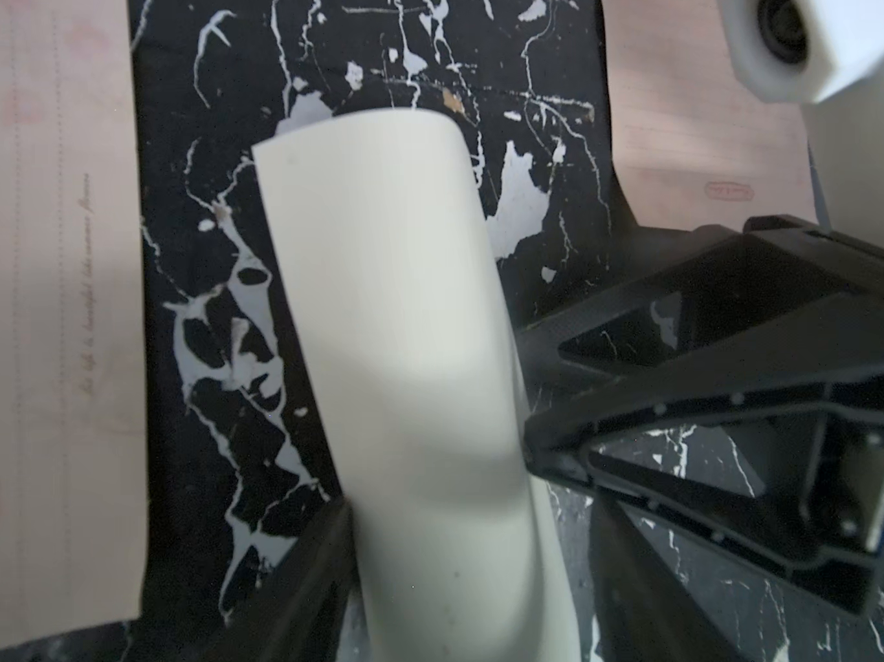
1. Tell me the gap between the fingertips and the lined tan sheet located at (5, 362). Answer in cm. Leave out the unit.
10.8
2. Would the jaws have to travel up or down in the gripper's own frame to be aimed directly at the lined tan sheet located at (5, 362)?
up
